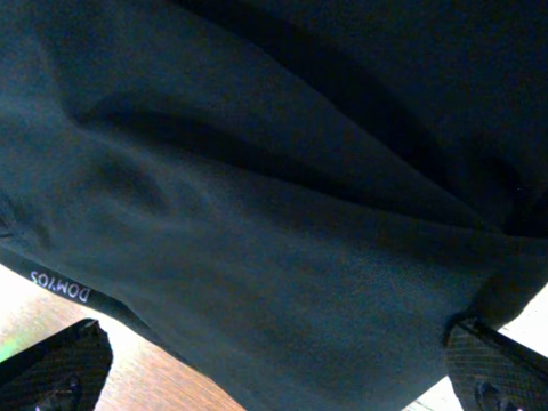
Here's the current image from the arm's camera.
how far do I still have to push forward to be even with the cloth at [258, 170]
Roughly 0.03 meters ahead of the tips.
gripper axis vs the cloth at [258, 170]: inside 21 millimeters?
No
